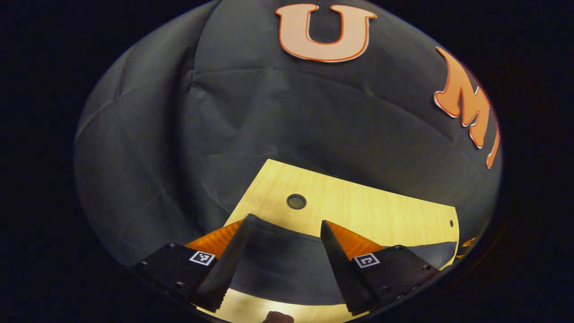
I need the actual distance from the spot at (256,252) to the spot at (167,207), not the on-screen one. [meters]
~0.438 m
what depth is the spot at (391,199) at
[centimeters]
~38.6 cm
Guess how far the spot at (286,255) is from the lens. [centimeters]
~23.9 cm
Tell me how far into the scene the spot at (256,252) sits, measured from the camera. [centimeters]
~23.5 cm
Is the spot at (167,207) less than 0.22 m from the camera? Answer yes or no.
No
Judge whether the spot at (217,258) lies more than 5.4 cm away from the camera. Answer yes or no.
Yes
